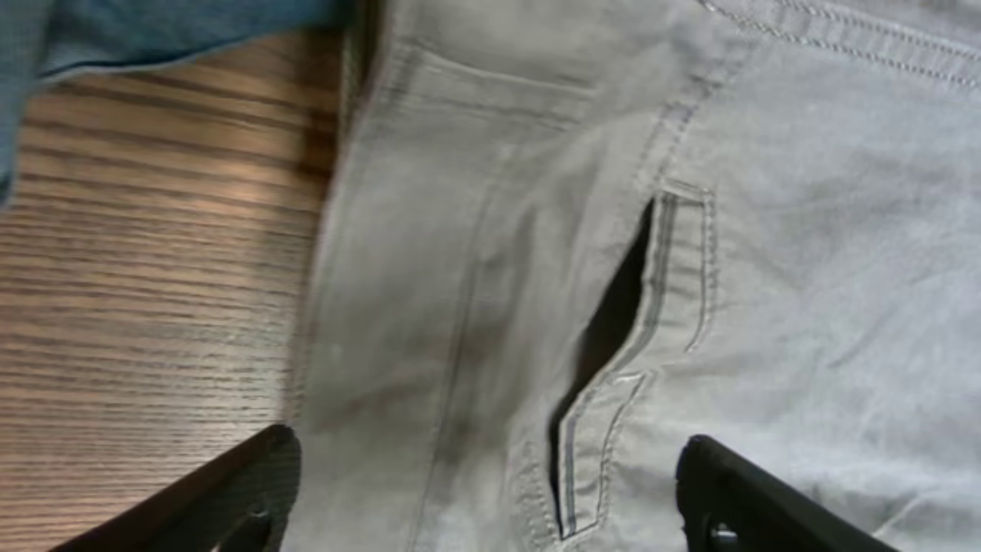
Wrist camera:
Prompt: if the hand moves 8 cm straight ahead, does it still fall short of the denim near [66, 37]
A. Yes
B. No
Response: B.

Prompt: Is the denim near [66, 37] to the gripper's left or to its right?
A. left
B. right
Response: A.

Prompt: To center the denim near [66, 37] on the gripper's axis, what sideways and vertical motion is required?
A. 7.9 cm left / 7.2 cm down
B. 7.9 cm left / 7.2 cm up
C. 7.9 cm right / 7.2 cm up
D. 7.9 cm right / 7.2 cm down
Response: B.

